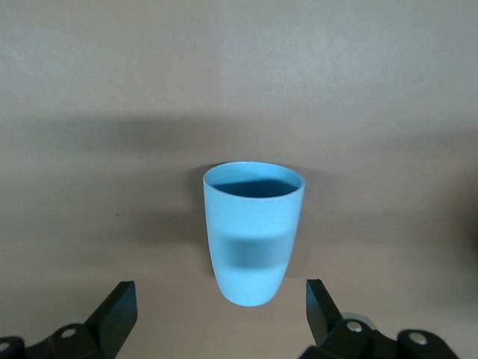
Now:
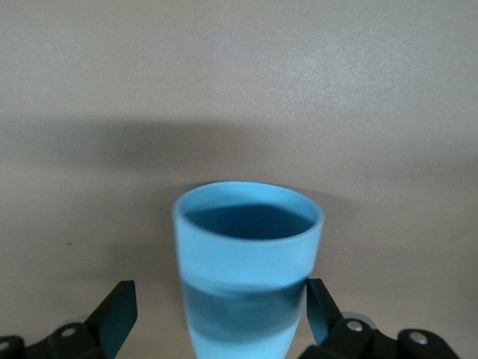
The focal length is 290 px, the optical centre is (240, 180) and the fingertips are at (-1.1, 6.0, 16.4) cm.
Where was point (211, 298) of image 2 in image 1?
[231, 239]
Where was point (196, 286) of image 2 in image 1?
[220, 232]
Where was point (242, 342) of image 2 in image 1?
[250, 269]
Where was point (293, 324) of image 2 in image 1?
[286, 259]
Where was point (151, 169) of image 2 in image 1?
[172, 154]
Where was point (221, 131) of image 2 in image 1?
[227, 123]
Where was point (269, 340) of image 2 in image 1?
[272, 267]
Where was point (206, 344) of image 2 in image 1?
[226, 270]
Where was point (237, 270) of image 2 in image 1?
[248, 217]
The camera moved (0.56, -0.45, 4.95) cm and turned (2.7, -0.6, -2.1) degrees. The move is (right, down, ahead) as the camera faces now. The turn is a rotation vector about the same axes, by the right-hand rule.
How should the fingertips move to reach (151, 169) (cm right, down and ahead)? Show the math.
Match in image 1: (172, 154)
Lens distortion: small
With the camera's turn undone = (172, 154) rotated by (-2.7, 0.6, 2.1) degrees = (176, 165)
Parallax in x = 176 − 151 = 25 px
Pixels from centre = 176 − 240 = -64 px
Depth = (focal length × move right − pixels from centre × move ahead) ÷ parallax = (290 × 0.56 − (-64) × 4.95) ÷ 25 = (162.4 − (-316.8)) ÷ 25 = 479.2 ÷ 25 = 19.2 cm
Right of the camera = (x − centre x) × depth ÷ focal length = (151 − 240) × 19.2 ÷ 290 = -5.9 cm
Down from the camera = (y − centre y) × depth ÷ focal length = (169 − 180) × 19.2 ÷ 290 = -0.7 cm
From the fingertips = (right, down, depth) − fingertips = (-5.9, -0.7, 19.2) − (-1.1, 6.0, 16.4) = (-4.8, -6.7, 2.8) cm
Between the fingers? no
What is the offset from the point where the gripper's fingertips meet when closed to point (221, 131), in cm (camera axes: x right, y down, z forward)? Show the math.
Match in image 1: (227, 123)
Lens distortion: small
With the camera's turn undone = (227, 123) rotated by (-2.7, 0.6, 2.1) degrees = (232, 137)
Parallax in x = 232 − 221 = 11 px
Pixels from centre = 232 − 240 = -8 px
Depth = (focal length × move right − pixels from centre × move ahead) ÷ parallax = (290 × 0.56 − (-8) × 4.95) ÷ 11 = (162.4 − (-39.6)) ÷ 11 = 202 ÷ 11 = 18.4 cm
Right of the camera = (x − centre x) × depth ÷ focal length = (221 − 240) × 18.4 ÷ 290 = -1.2 cm
Down from the camera = (y − centre y) × depth ÷ focal length = (131 − 180) × 18.4 ÷ 290 = -3.1 cm
From the fingertips = (right, down, depth) − fingertips = (-1.2, -3.1, 18.4) − (-1.1, 6.0, 16.4) = (-0.1, -9.1, 2.0) cm
Between the fingers? no
